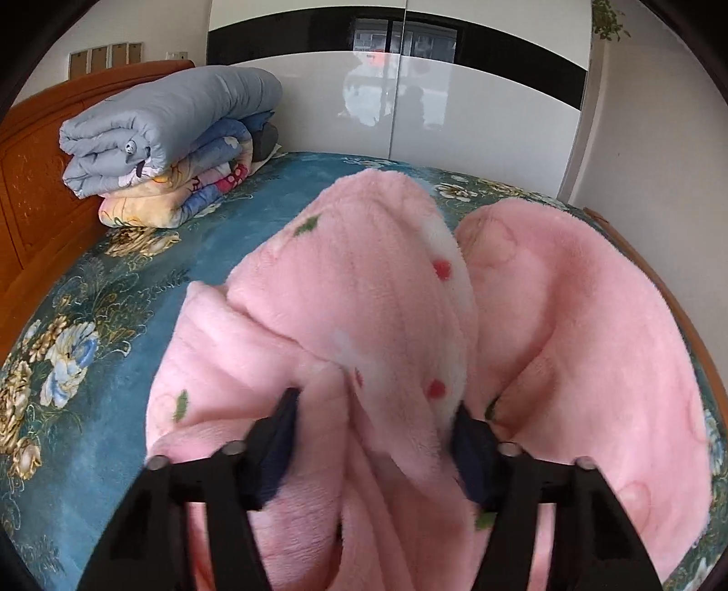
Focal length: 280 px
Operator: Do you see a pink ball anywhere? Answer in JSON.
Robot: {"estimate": false}
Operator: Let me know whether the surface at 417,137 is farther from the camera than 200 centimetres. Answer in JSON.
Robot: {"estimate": false}
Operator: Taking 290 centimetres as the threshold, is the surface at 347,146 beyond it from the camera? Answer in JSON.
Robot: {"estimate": false}
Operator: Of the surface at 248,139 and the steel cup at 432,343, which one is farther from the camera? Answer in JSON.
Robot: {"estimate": null}
